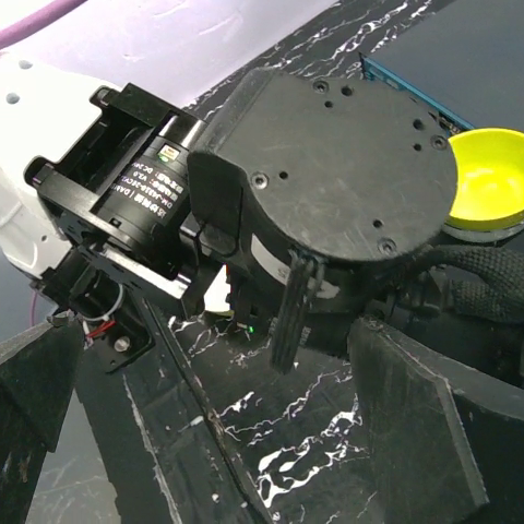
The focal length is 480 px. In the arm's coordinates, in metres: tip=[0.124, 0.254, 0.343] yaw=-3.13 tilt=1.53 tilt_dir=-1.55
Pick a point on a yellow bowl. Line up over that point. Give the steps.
Yellow bowl: at (504, 164)
Going straight down, the gripper lands at: (369, 511)
Error right in the image ≈ 0.195 m
Error up in the image ≈ 0.284 m
Image right, in the arm's axes = (cos(yaw), sin(yaw)) = (cos(-3.13), sin(-3.13)) = (-1.000, -0.012)
Image up, in the arm's axes = (-sin(yaw), cos(yaw)) = (0.012, -1.000)
Move = error right × image right + error up × image up = 0.195 × (-1.000, -0.012) + 0.284 × (0.012, -1.000) = (-0.192, -0.286) m
New position = tip + move = (0.124, 0.254) + (-0.192, -0.286) = (-0.068, -0.032) m
Distance to move = √((-0.192)² + (-0.286)²) = 0.344 m
Already lined up (within 0.02 m)? 0.344 ≥ 0.02, so no
